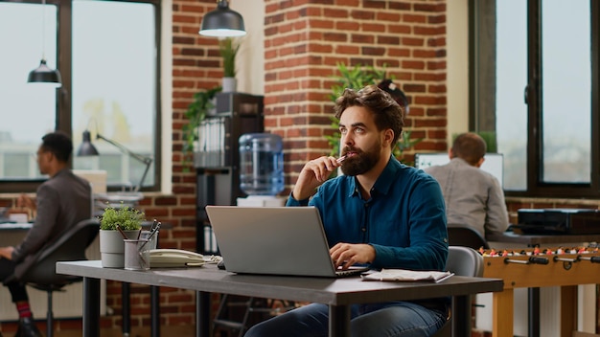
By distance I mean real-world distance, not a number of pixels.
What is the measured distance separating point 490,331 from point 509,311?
5.02 feet

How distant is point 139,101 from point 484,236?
303 cm

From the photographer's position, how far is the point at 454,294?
2688 mm

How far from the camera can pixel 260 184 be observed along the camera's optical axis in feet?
22.1

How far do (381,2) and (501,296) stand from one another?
2.70 m

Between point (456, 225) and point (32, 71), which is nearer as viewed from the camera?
point (456, 225)

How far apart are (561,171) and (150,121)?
3.05 m

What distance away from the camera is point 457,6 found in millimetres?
6844

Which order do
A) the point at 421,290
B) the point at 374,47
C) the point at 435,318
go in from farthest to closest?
the point at 374,47
the point at 435,318
the point at 421,290

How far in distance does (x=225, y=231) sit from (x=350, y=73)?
3637 mm

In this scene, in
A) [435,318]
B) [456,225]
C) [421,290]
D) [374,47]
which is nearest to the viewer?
[421,290]

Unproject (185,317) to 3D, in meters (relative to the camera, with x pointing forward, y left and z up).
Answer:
(7.60, 0.83, -1.08)

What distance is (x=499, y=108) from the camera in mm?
6711

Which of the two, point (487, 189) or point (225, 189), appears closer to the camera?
point (487, 189)

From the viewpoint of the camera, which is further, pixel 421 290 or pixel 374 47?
pixel 374 47

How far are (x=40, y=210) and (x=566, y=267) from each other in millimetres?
3004

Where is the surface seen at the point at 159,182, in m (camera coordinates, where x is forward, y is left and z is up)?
(7.69, 1.03, -0.10)

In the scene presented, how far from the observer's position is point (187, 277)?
282 cm

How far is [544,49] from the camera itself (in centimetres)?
634

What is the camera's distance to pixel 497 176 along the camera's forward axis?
245 inches

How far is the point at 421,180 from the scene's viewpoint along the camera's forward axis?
3293 mm

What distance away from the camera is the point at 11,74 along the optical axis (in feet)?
23.8

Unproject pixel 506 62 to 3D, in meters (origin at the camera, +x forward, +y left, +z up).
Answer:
(6.66, -1.31, 0.67)
